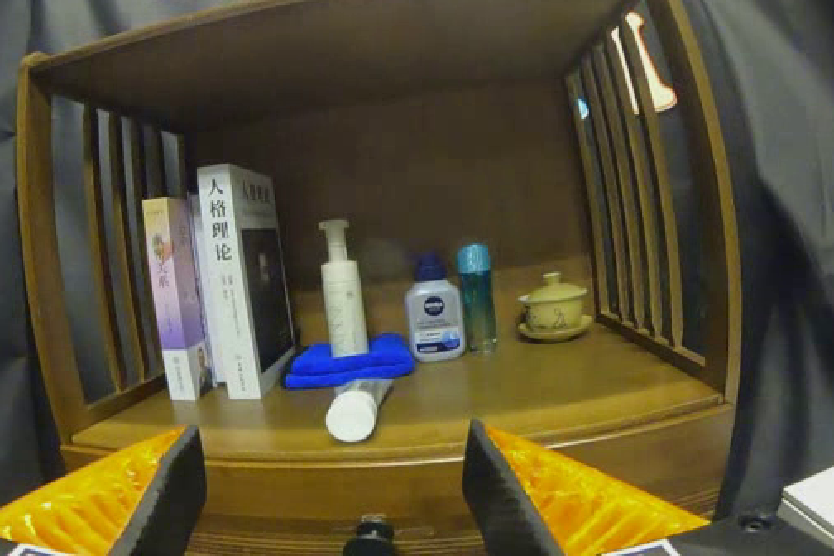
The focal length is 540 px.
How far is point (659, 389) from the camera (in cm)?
35.6
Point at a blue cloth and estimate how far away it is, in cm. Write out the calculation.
Location: (318, 369)
Endpoints: (288, 370), (409, 352)
Size in pixels = sqrt((409 - 288)**2 + (370 - 352)**2) = 122 px
True size ~ 12.5 cm
Distance = focal length * true size / size in pixels = 540 * 12.5 / 122 = 55.3 cm
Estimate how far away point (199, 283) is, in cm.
54.4
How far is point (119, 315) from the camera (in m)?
0.54
